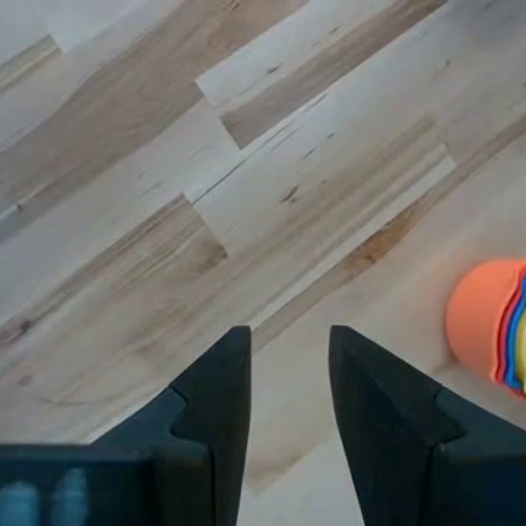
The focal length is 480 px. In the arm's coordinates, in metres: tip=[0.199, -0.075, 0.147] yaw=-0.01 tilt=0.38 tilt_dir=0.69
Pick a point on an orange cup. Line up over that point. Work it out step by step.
Orange cup: at (481, 297)
Spot straight below the gripper: (187, 273)
Error right in the image ≈ 0.170 m
Error up in the image ≈ -0.017 m
Image right, in the arm's axes = (cos(yaw), sin(yaw)) = (cos(-0.01), sin(-0.01)) = (1.000, -0.010)
Image up, in the arm's axes = (-sin(yaw), cos(yaw)) = (0.010, 1.000)
Move = error right × image right + error up × image up = 0.170 × (1.000, -0.010) + (-0.017) × (0.010, 1.000) = (0.170, -0.019) m
New position = tip + move = (0.199, -0.075) + (0.170, -0.019) = (0.369, -0.094) m
Length of the move = √(0.170² + (-0.019)²) = 0.171 m
Already lined up (within 0.02 m)? 0.171 ≥ 0.02, so no
